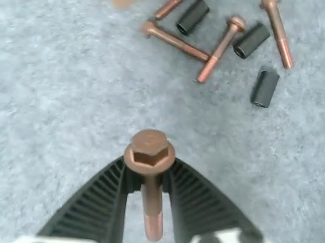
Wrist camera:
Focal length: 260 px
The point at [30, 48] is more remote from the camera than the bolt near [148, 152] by 186 mm.
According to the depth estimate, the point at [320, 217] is 271 mm from the camera.
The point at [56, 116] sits 287 mm from the camera.
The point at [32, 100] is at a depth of 289 mm.
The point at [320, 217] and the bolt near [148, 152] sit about 252 mm from each other.
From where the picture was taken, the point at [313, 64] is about 269 mm away.
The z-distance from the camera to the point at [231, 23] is 261 mm.
